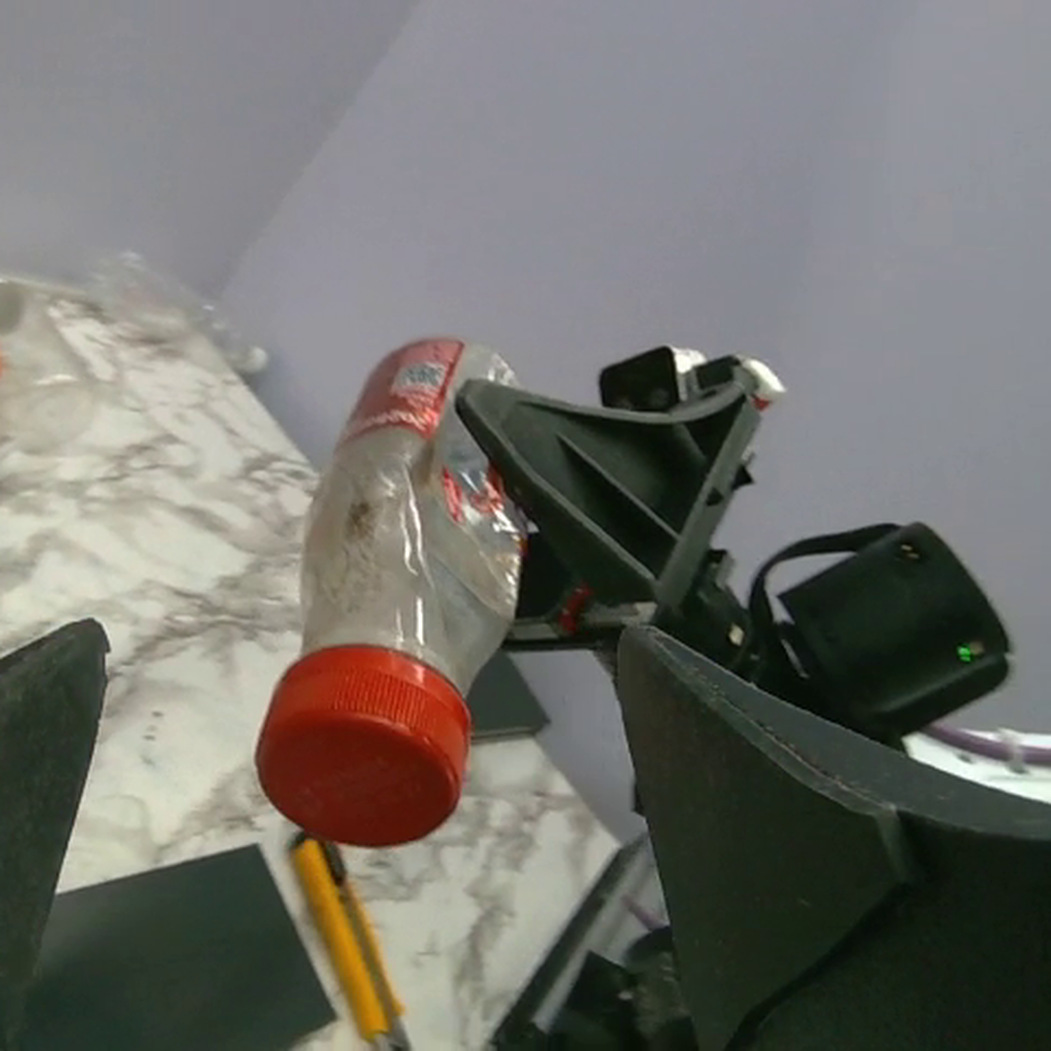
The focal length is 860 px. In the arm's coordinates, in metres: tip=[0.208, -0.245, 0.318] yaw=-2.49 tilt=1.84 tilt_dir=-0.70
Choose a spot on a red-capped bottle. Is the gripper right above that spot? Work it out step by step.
Red-capped bottle: pixel (414, 546)
Spot straight below the gripper: (313, 693)
Offset right in the image ≈ 0.011 m
Offset up in the image ≈ 0.043 m
Image right, in the arm's axes = (cos(yaw), sin(yaw)) = (cos(-2.49), sin(-2.49)) = (-0.795, -0.606)
Image up, in the arm's axes = (-sin(yaw), cos(yaw)) = (0.606, -0.795)
Move = offset right × image right + offset up × image up = 0.011 × (-0.795, -0.606) + 0.043 × (0.606, -0.795) = (0.017, -0.041) m
Goal = tip + move = (0.208, -0.245) + (0.017, -0.041) = (0.225, -0.286) m
Length of the move = √(0.017² + (-0.041)²) = 0.044 m
Lined up (within 0.02 m)? 0.044 ≥ 0.02, so no
